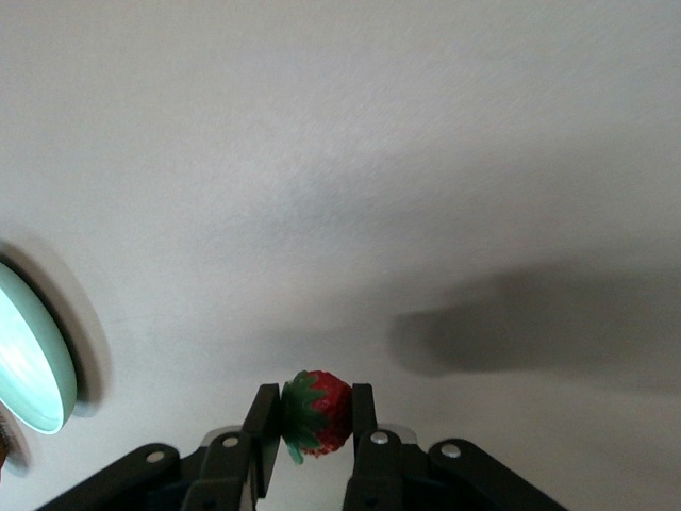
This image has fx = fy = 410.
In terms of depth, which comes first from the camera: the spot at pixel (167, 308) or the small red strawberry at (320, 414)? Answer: The small red strawberry at (320, 414).
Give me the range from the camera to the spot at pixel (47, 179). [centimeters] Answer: 29.2 cm.
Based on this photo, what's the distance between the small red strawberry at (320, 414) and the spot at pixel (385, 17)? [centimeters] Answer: 14.4 cm.
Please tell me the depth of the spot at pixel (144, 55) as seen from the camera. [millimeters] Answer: 209 mm.
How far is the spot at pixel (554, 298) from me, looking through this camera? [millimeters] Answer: 154 mm.
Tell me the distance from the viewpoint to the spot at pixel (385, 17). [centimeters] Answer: 14.8 cm.
